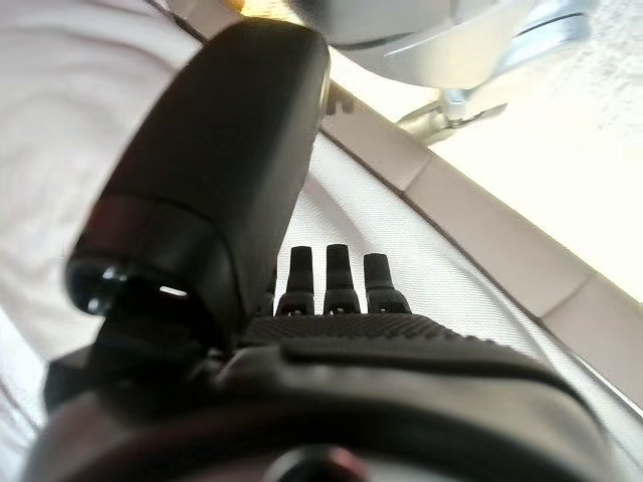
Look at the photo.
closest between the surface at (333,203) and the surface at (613,181) ... surface at (333,203)
distance camera to the surface at (344,189) (cm) ... 35.4
measured depth of the surface at (201,25) (cm) ... 42.1
